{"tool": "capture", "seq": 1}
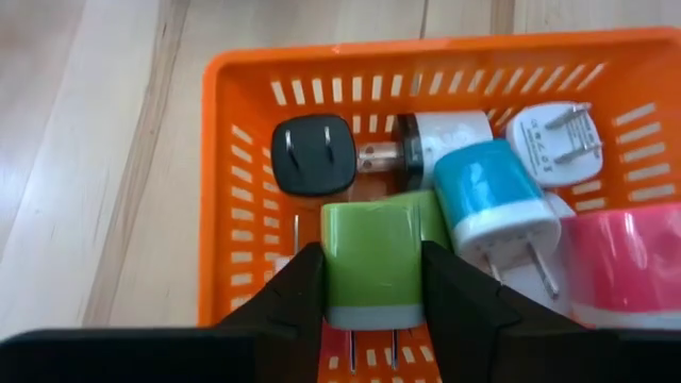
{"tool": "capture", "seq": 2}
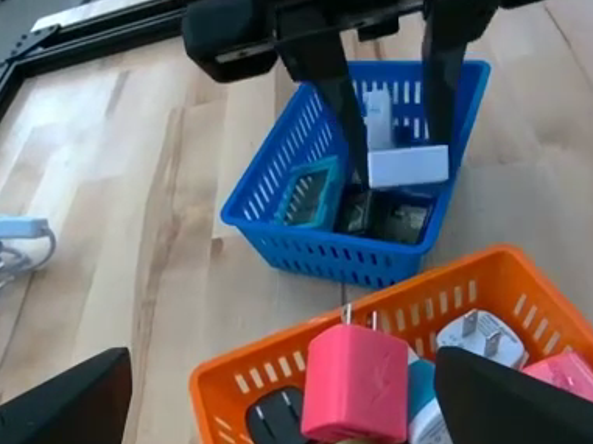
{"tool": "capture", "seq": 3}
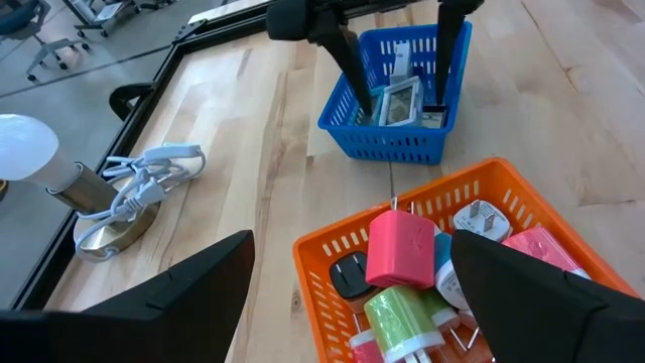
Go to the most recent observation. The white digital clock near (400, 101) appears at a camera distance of twenty-nine centimetres.
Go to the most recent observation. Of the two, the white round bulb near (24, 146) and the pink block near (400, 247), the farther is the white round bulb.
